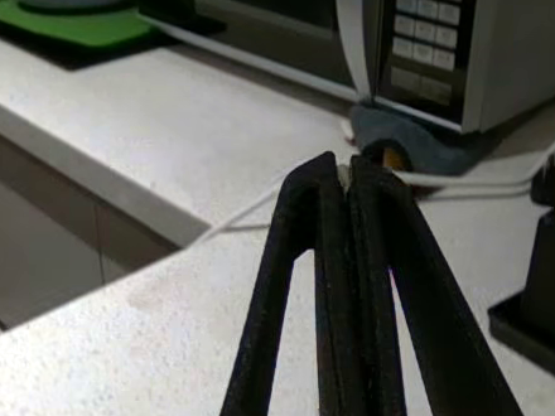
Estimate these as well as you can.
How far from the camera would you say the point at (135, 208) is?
71.5 cm
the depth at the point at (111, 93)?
87.4 cm
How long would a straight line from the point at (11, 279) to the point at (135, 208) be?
42.1 cm
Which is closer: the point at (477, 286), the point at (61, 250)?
the point at (477, 286)
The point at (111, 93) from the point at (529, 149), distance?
42.8 cm
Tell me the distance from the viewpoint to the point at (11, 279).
106.2 cm
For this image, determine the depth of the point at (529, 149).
74.8 cm
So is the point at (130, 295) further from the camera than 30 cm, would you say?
yes
